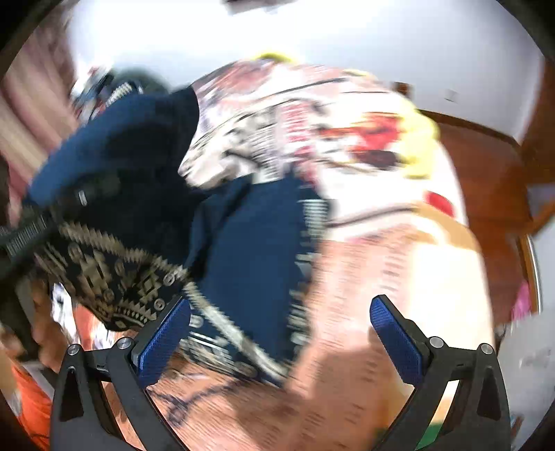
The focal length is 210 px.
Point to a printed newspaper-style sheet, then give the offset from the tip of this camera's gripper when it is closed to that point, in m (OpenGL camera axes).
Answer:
(347,145), offset (0.110, 0.181, -0.185)

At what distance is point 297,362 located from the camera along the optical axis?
17.0 centimetres

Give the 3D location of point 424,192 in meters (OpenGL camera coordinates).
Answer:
(0.263, 0.076, -0.315)

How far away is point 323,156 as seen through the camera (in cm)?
29.7

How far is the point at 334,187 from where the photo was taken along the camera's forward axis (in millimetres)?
273

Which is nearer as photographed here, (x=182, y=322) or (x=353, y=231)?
(x=182, y=322)

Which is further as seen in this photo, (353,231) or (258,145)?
(258,145)

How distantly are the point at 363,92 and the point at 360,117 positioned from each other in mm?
117

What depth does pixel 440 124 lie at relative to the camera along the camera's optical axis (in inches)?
42.92

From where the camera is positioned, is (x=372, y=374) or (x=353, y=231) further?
(x=353, y=231)

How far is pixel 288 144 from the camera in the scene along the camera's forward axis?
12.42 inches

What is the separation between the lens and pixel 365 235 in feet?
0.746

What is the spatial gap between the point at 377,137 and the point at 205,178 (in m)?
0.319

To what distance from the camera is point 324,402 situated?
0.134 metres

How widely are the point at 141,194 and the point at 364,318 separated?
0.219 meters

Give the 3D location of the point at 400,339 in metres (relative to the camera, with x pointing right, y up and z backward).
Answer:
(0.051, -0.045, -0.071)

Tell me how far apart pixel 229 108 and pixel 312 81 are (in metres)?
0.247

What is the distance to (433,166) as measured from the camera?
333 millimetres
